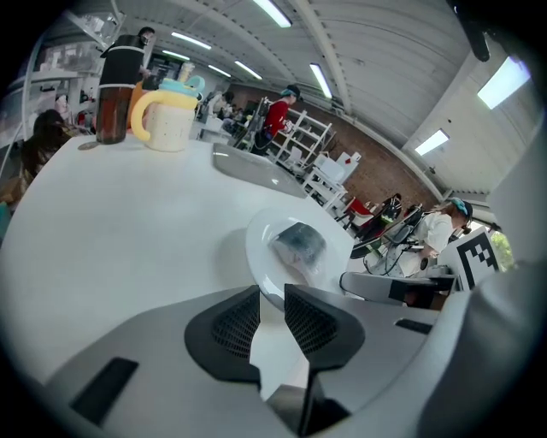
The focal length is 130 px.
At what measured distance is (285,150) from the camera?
3.832 metres

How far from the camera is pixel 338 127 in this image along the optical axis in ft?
10.594

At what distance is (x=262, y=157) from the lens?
2.036ft

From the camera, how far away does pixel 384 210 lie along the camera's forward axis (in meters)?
2.536

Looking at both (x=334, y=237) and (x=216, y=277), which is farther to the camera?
(x=334, y=237)

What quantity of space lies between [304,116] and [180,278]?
4.638 metres

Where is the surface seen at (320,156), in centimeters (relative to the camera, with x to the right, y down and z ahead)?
(92.2, -125.0, 223.3)

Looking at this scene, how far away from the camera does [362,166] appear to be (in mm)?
3195

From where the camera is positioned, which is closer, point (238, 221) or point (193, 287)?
point (193, 287)

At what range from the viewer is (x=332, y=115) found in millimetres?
3213

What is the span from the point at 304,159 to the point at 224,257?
410.1 cm

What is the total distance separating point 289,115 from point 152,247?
5248 mm

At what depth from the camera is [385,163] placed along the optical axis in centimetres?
283.4

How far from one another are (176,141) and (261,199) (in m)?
0.255

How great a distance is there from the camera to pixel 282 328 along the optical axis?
122 millimetres

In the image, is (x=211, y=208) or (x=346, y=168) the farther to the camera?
(x=346, y=168)

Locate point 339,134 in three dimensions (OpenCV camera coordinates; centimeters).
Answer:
(204.7, -265.3, 326.2)
